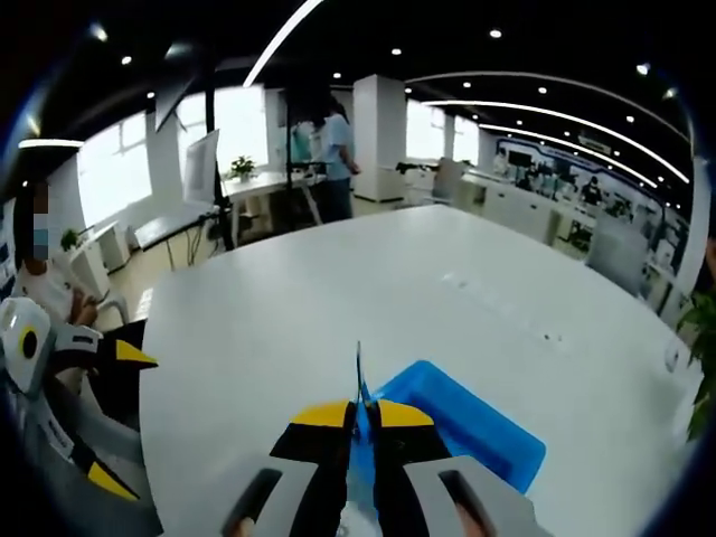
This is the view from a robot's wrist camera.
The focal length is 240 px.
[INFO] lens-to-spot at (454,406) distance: 0.205 m
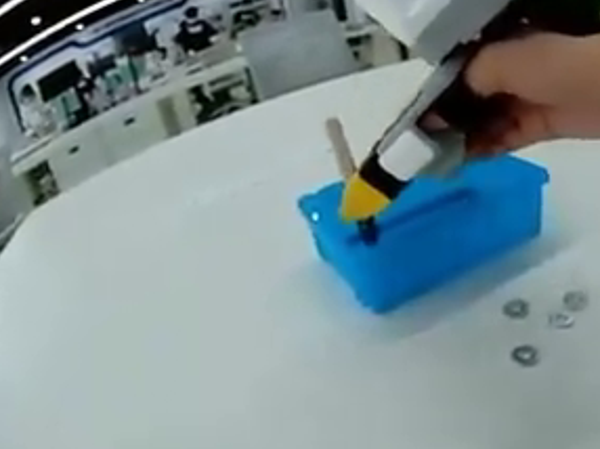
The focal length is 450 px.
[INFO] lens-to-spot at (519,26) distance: 0.181 m
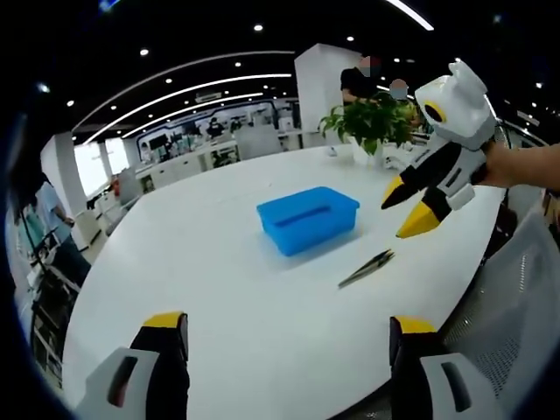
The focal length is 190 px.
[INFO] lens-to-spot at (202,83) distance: 2.965 m
